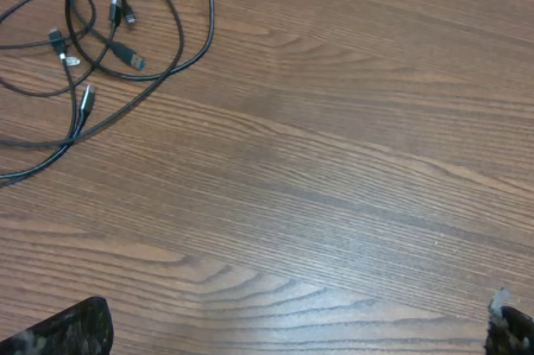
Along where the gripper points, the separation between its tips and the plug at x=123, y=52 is 37.1cm.
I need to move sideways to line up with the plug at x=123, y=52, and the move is 20.0cm left.
